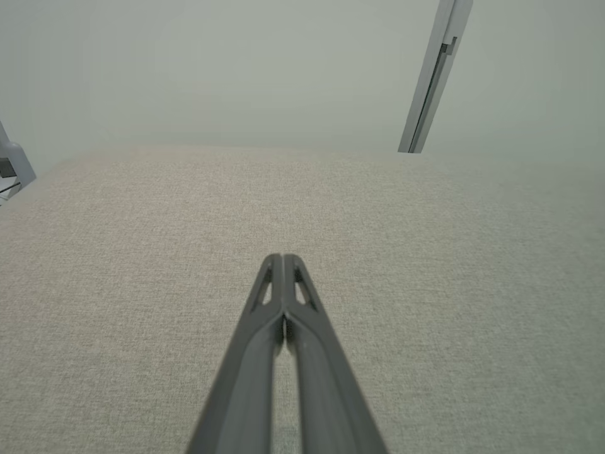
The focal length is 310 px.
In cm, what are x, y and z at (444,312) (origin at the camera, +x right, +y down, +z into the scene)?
(10.8, 6.5, 23.4)

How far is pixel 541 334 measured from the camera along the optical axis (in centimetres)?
22.7

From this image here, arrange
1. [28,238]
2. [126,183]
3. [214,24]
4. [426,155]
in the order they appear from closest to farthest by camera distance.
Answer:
[28,238]
[126,183]
[426,155]
[214,24]

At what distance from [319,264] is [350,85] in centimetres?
56.9

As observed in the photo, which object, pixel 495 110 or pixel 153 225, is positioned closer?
pixel 153 225

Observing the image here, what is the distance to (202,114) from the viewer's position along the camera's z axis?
71.8 centimetres

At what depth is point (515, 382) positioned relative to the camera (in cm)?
19.9

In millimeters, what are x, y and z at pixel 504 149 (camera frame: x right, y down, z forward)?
(528, -204, 816)

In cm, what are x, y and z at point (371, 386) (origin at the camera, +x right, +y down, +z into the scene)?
(4.3, 10.1, 18.9)

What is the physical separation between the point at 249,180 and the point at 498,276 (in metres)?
0.277

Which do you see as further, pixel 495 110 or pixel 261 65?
pixel 495 110

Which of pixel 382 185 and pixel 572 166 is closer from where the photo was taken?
pixel 382 185

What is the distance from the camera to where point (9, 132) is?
0.714 m

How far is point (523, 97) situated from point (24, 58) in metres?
1.120

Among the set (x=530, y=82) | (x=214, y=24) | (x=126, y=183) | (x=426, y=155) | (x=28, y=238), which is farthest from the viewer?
(x=530, y=82)

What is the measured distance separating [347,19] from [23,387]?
73.4 centimetres

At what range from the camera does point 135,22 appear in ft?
1.971

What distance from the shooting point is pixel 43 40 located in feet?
1.974

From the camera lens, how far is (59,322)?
0.205 metres

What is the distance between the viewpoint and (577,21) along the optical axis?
642 mm

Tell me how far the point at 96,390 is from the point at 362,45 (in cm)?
72.3

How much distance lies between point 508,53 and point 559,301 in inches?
26.00

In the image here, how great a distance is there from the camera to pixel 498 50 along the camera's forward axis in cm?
67.7
